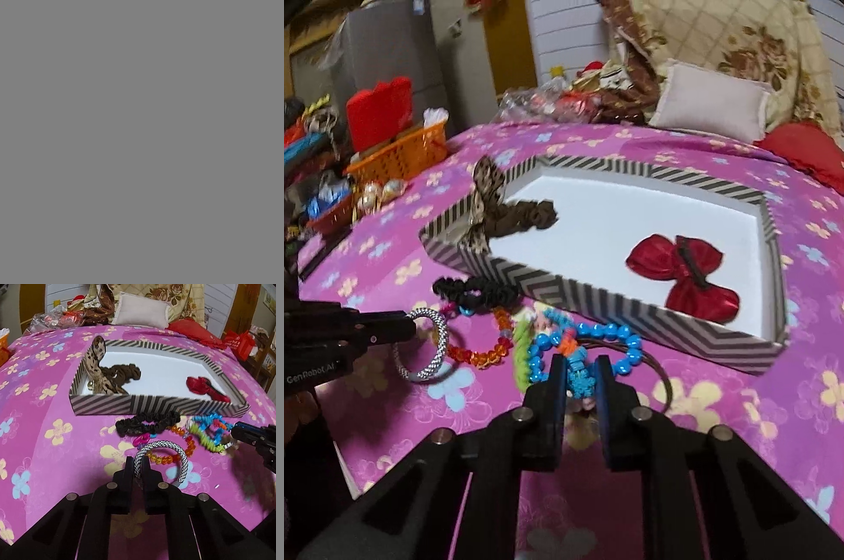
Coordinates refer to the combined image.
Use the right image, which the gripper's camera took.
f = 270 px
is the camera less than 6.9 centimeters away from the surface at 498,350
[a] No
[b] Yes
[a]
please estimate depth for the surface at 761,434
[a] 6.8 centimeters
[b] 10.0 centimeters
[b]
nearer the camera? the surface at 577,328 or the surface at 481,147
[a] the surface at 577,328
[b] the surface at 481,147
[a]
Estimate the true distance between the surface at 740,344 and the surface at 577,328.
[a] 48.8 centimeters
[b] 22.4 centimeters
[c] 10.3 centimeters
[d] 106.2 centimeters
[c]
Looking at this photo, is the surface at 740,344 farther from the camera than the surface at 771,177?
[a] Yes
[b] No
[b]
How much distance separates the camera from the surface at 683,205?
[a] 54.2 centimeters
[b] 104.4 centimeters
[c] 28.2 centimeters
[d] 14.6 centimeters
[c]
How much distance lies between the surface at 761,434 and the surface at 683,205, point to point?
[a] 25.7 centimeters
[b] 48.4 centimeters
[a]
